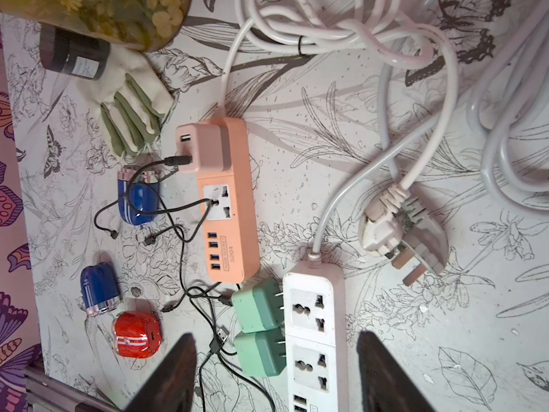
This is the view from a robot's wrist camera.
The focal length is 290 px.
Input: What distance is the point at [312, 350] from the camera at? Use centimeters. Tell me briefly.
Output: Around 27 centimetres.
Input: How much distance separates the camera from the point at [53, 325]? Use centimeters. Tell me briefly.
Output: Depth: 59 centimetres.
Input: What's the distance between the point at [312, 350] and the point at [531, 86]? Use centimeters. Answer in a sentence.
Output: The distance is about 24 centimetres.
